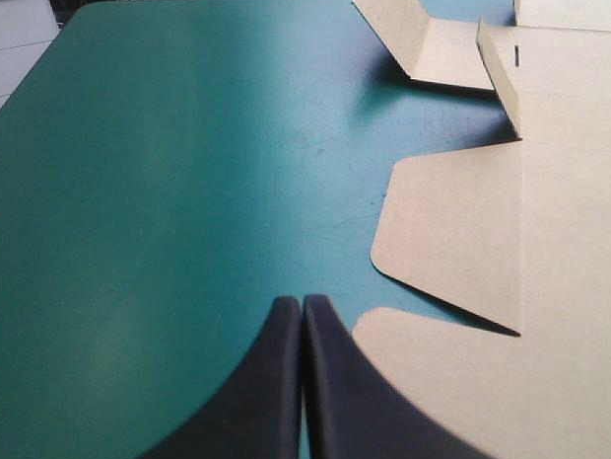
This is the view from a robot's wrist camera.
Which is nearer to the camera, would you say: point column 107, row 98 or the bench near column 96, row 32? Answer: Point column 107, row 98
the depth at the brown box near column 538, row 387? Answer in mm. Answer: 277 millimetres
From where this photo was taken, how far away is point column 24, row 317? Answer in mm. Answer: 314 millimetres
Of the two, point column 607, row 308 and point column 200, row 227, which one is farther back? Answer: Point column 200, row 227
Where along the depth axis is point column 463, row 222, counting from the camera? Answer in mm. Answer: 366 millimetres
